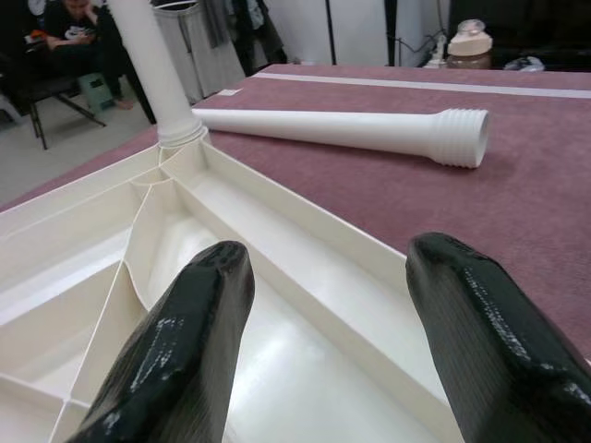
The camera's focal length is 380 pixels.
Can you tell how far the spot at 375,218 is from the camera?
Roughly 301 millimeters.

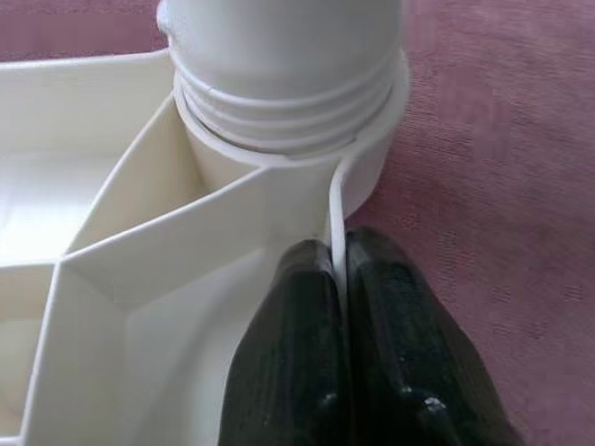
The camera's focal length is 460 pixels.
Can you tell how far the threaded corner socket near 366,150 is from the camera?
Roughly 107 millimeters.

